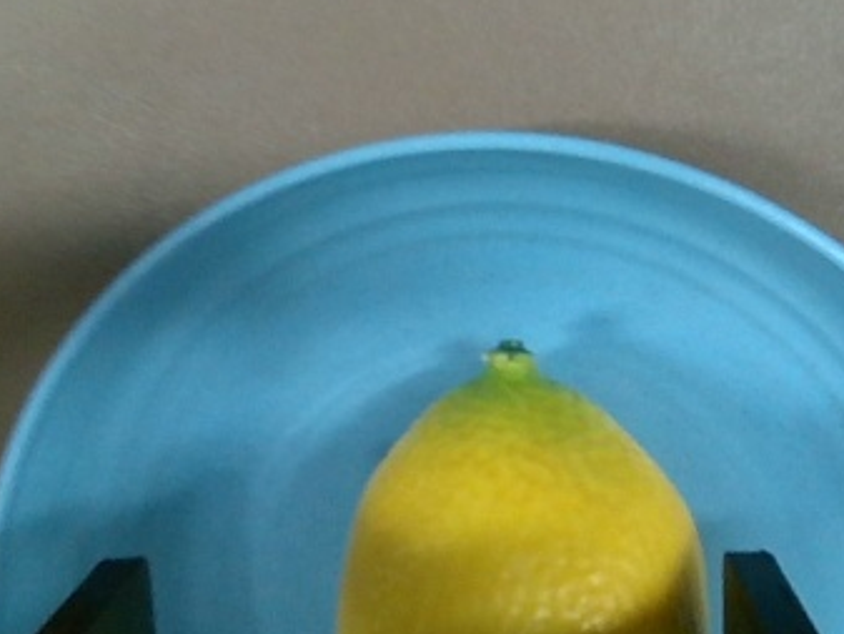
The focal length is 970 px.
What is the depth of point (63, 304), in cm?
20.7
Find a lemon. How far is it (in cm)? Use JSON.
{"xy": [524, 575], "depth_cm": 13.5}
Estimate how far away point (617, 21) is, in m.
0.184
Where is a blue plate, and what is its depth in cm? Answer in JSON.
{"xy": [206, 424], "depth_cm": 19.0}
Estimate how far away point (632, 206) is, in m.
0.170
